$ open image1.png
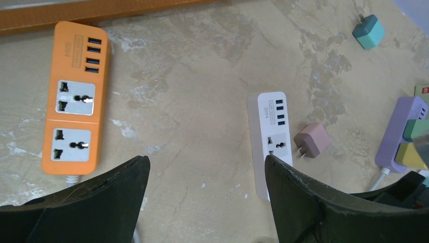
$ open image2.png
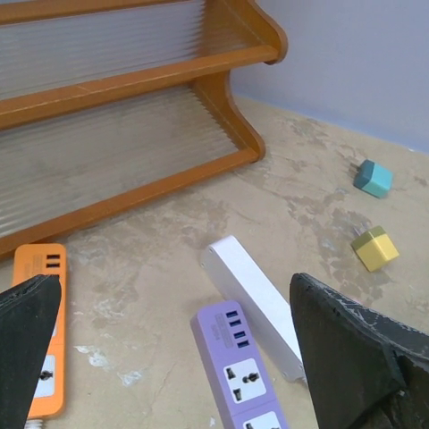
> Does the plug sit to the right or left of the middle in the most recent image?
right
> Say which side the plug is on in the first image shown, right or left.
right
